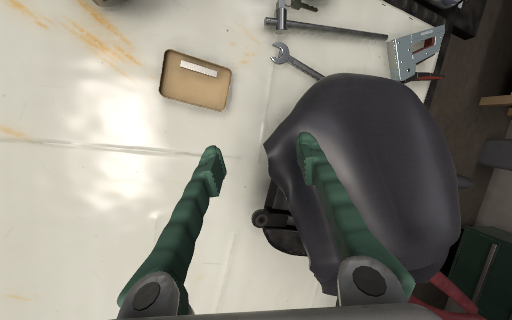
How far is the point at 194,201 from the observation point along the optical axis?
0.119 metres

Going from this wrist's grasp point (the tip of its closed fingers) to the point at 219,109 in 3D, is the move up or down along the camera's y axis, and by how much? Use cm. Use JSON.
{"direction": "up", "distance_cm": 8.9}

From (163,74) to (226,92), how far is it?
0.346ft

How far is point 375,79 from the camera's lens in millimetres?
349

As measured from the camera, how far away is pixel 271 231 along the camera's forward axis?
1.083 feet

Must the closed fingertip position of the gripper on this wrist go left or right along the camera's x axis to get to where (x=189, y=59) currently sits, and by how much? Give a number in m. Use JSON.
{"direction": "left", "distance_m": 0.115}

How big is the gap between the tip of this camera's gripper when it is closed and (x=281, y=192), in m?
0.161

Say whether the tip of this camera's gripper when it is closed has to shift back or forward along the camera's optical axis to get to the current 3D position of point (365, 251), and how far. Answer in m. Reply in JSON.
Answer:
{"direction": "back", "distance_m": 0.105}

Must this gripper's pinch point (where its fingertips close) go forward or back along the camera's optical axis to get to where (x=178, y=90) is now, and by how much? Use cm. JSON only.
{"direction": "forward", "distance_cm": 14.9}

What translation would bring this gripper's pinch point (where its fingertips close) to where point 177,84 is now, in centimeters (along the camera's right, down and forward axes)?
(-13.6, -12.4, 14.7)

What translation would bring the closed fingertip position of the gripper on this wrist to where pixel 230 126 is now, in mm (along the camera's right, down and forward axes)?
(-52, -60, 186)

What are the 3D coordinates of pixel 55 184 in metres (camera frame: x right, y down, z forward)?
(-0.317, 0.039, 0.302)

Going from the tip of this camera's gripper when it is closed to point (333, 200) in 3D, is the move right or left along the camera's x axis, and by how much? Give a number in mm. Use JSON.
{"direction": "right", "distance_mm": 37}

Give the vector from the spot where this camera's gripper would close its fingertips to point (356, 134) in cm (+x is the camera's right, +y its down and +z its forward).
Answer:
(13.6, -3.2, 8.8)

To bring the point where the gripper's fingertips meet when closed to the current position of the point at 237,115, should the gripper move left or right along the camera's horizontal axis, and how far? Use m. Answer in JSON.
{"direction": "left", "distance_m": 0.039}

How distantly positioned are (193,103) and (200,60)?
0.071 metres

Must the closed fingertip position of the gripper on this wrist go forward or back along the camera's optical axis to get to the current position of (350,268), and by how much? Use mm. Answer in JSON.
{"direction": "back", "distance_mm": 112}

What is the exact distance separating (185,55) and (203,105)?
82mm

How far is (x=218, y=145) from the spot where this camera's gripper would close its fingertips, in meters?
0.203

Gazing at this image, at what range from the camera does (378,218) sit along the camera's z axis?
0.848 feet
